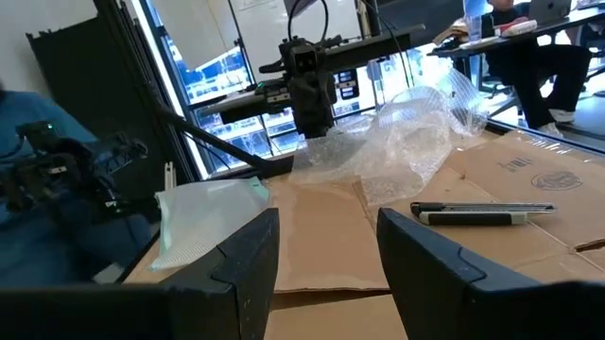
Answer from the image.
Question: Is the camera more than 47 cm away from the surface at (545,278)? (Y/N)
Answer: N.

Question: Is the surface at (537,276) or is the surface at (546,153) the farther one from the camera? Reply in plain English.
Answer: I think the surface at (546,153).

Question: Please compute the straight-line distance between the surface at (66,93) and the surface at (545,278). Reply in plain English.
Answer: Around 359 cm, point to point.

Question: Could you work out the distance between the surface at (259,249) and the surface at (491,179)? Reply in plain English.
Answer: approx 47 cm

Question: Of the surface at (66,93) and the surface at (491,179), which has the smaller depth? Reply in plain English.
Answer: The surface at (491,179) is closer.

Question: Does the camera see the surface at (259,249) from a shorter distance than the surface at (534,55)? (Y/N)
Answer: Y.

